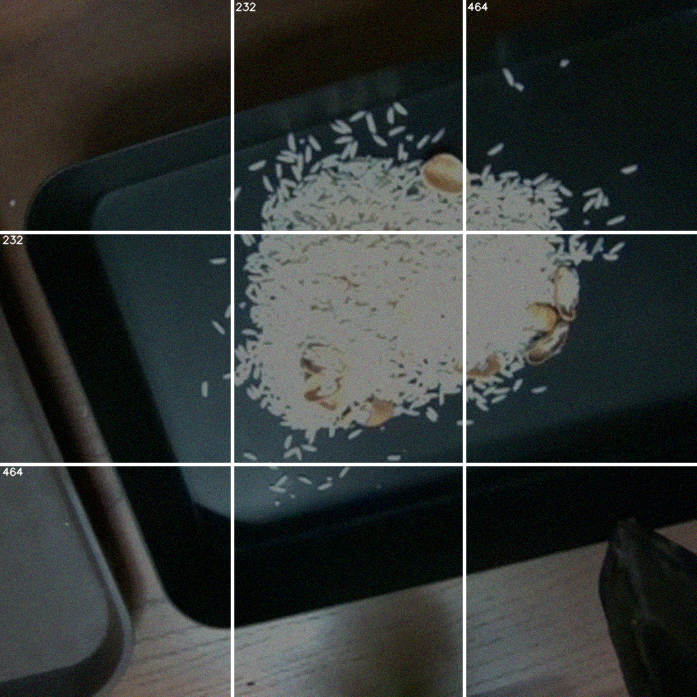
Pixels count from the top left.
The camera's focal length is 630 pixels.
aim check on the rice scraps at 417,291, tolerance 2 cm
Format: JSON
{"estimate": false}

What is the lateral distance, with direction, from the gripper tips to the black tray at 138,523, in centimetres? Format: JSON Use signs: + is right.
{"right_cm": -5.6}

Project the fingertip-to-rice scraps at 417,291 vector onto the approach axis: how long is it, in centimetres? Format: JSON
{"estimate_cm": 16.3}

